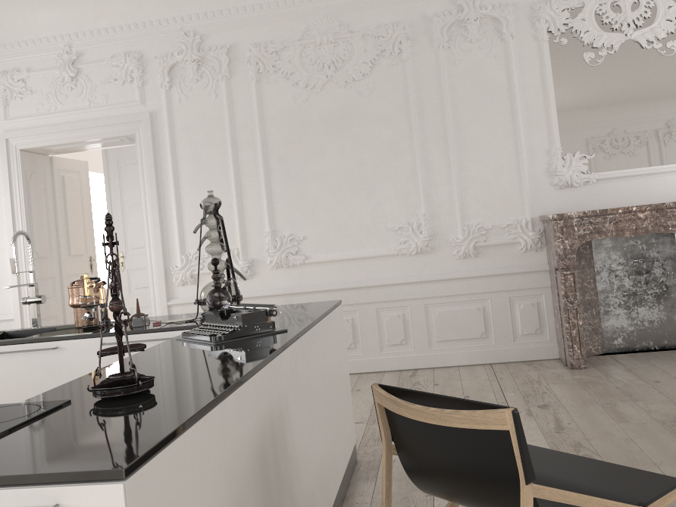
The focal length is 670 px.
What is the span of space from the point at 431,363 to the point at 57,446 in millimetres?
4895

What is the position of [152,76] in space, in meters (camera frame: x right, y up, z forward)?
(-1.76, 1.69, 6.27)

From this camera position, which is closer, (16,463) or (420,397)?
(16,463)

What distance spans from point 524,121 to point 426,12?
1.31m

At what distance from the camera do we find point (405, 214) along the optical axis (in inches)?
236

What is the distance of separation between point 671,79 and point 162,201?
4644mm

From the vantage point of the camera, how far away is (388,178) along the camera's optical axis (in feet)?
19.7

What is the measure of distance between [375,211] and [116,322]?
14.0ft

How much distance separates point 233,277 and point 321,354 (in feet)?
2.19

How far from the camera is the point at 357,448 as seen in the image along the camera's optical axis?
13.1 ft

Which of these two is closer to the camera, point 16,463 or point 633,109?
point 16,463

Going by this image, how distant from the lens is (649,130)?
5.67 metres

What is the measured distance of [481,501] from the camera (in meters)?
1.92

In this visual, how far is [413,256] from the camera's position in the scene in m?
5.99

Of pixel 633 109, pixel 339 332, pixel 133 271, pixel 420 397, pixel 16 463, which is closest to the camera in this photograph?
pixel 16 463

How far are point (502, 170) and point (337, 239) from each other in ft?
5.20

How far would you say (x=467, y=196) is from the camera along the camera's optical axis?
590cm

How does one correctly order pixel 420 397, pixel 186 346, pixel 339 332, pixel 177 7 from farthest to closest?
pixel 177 7
pixel 339 332
pixel 186 346
pixel 420 397

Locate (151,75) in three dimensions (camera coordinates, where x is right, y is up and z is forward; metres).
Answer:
(-1.77, 1.70, 6.28)

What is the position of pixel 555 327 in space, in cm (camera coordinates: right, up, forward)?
(187, -64, 584)

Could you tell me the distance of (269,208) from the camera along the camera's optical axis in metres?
6.14

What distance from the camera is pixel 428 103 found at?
592 cm

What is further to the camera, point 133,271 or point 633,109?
point 133,271
